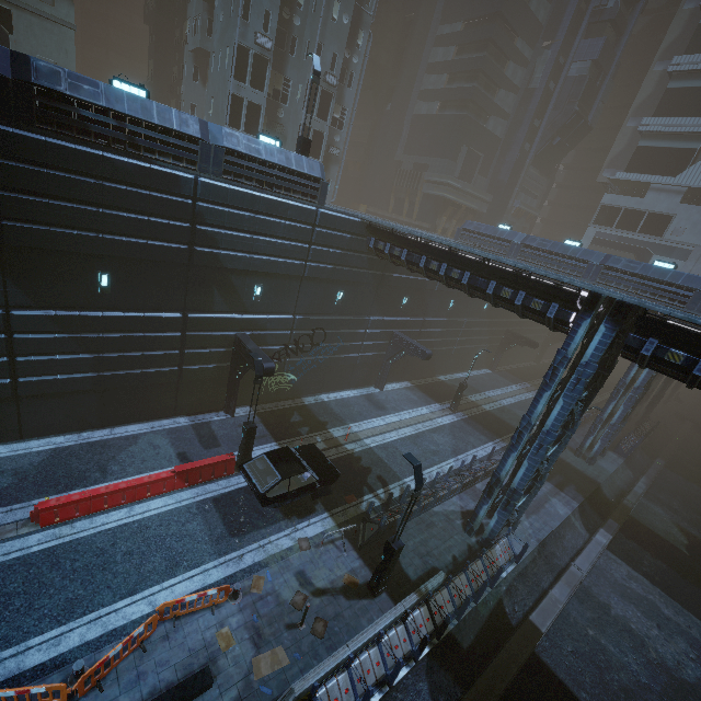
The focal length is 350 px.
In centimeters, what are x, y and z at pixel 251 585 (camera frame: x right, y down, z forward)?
(-339, 803, 1198)

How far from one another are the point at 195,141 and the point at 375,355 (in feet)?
56.1

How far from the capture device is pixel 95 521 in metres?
12.6

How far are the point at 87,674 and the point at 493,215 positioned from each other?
54.2 meters

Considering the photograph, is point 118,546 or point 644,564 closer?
point 118,546

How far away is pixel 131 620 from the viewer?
1026 cm

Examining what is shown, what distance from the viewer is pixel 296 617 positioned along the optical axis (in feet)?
37.6

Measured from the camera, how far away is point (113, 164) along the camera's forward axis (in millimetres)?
12516

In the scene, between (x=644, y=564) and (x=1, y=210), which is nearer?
(x=1, y=210)

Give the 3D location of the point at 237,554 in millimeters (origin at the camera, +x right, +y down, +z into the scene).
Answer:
(-4152, 7481, 12836)

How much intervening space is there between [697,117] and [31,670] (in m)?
64.0

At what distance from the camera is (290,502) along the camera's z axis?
14.1m

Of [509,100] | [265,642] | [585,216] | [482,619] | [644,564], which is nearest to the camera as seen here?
[265,642]

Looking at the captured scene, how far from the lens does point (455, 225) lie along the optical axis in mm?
48250

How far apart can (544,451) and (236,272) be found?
15788mm

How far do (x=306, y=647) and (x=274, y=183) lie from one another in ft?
60.3

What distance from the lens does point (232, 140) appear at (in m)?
15.1

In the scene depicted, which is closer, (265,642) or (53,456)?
(265,642)

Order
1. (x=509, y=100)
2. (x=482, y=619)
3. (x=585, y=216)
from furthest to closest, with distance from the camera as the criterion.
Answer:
(x=585, y=216), (x=509, y=100), (x=482, y=619)

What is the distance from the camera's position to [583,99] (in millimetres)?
42781

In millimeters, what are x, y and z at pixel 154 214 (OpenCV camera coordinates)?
(-7792, -5435, 13969)

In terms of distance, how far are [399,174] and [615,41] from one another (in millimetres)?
29186

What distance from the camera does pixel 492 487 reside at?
51.0 feet
